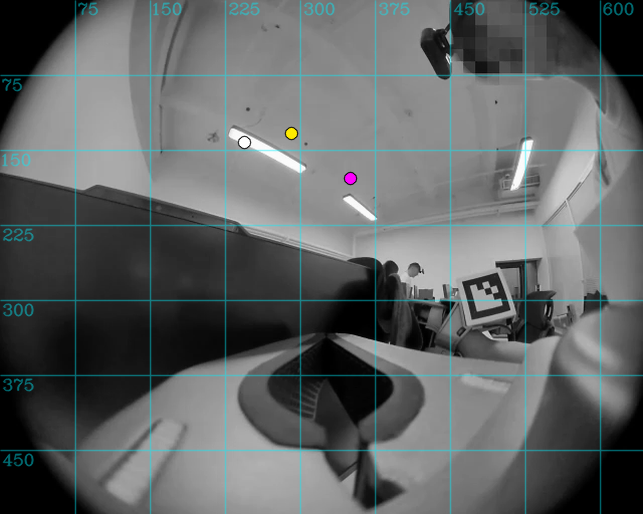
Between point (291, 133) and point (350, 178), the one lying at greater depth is point (350, 178).
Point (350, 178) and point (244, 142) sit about 2.1 m from each other.
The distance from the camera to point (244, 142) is 1.6 m.
